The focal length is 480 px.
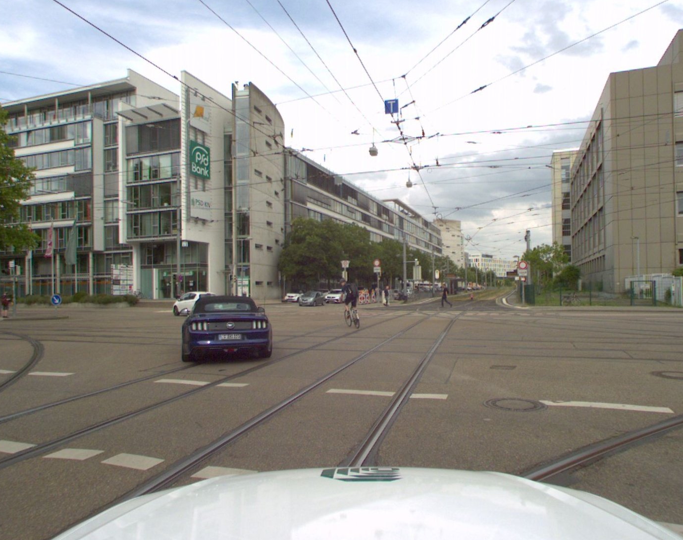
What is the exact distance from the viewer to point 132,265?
5771 cm

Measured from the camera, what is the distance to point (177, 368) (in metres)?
9.42

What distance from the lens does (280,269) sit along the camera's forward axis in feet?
198

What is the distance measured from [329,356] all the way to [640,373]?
19.9 ft

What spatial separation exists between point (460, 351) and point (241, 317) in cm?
519

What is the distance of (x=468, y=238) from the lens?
40902mm

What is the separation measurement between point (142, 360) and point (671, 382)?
33.2 ft

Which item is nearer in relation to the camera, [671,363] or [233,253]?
[671,363]

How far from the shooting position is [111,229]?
61.6 metres

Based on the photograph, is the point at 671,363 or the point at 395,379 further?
the point at 671,363

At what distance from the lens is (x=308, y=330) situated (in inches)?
713

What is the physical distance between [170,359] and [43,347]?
5.47m

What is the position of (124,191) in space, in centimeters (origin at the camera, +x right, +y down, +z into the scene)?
(-2500, -885, 5644)

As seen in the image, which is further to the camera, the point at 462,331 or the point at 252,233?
the point at 252,233

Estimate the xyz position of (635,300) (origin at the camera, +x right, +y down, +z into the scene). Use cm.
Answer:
(2295, 233, 3681)

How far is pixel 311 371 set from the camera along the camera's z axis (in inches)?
347

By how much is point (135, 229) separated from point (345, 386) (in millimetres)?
54676

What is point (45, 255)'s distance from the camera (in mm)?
63665

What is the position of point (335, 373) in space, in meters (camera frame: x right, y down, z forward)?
(-0.10, 1.85, 8.63)

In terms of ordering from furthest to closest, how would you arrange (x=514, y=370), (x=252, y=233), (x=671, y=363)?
(x=252, y=233), (x=671, y=363), (x=514, y=370)

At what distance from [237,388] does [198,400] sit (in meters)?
0.89

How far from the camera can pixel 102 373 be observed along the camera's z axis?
9.03m

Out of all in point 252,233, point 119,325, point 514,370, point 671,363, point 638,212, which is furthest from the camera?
point 252,233
